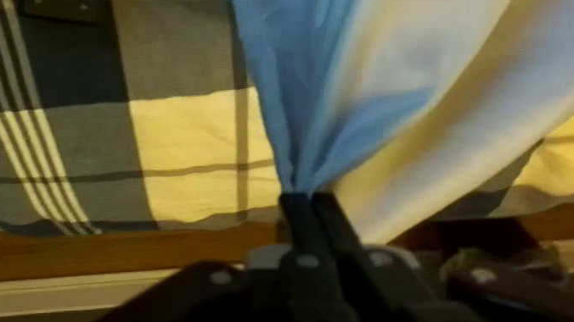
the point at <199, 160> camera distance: 49.0 centimeters
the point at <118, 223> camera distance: 53.6 centimeters
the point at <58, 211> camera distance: 51.1 centimeters
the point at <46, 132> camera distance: 43.9 centimeters
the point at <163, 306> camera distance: 10.8 centimeters
